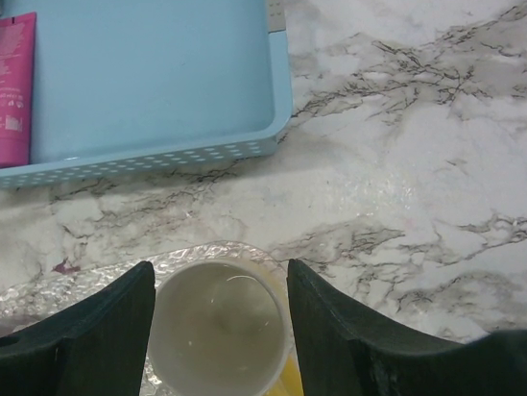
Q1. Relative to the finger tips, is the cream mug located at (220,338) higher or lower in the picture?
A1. In the picture, the cream mug located at (220,338) appears lower than the finger tips.

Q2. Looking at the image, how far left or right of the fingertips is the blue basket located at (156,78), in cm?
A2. Approximately 6.1 cm left.

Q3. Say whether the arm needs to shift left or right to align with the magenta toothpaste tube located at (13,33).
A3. Left, that's it.

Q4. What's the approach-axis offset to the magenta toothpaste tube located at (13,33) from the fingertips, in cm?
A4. Roughly 27.4 cm ahead of the tips.

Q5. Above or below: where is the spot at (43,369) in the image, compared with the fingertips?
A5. The spot at (43,369) appears below the fingertips in the image.

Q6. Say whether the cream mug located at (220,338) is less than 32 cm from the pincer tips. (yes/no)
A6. yes

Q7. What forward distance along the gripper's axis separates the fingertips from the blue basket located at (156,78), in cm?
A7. 22.5 cm in the pointing direction.

